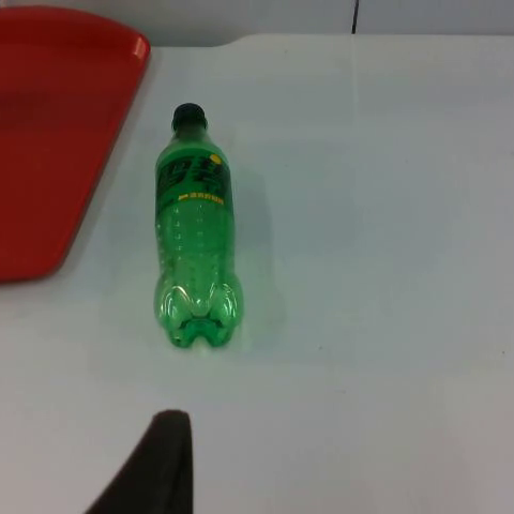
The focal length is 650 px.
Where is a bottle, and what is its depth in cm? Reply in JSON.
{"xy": [198, 299], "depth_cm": 43.8}
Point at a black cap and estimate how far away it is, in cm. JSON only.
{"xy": [190, 112], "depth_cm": 57.5}
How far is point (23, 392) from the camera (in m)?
0.444
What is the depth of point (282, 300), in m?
0.490
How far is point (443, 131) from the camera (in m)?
0.615
